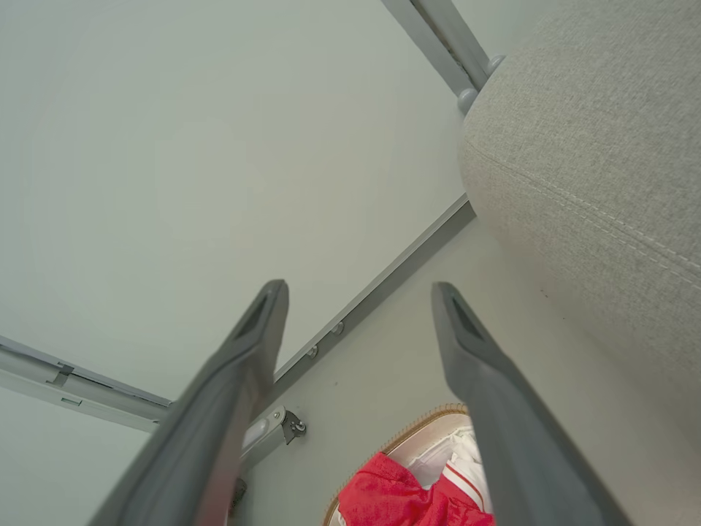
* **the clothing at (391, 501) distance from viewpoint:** 0.424 m
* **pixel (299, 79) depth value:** 0.610 m
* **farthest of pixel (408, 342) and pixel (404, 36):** pixel (408, 342)
